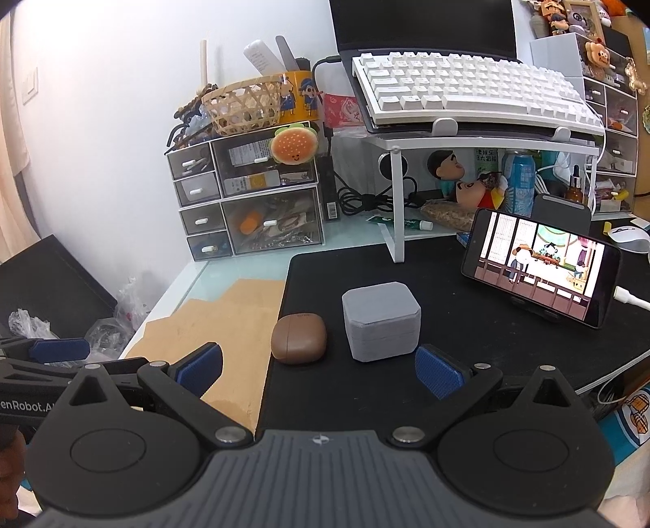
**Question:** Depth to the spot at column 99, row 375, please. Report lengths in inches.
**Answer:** 2.7

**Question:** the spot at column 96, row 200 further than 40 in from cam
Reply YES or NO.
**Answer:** NO.

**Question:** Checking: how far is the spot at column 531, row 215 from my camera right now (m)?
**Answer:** 0.238

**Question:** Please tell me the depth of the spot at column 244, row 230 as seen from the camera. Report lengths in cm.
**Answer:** 43.9

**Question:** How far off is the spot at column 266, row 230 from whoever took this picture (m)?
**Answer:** 0.440

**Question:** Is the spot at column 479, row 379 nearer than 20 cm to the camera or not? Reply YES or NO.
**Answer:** YES.

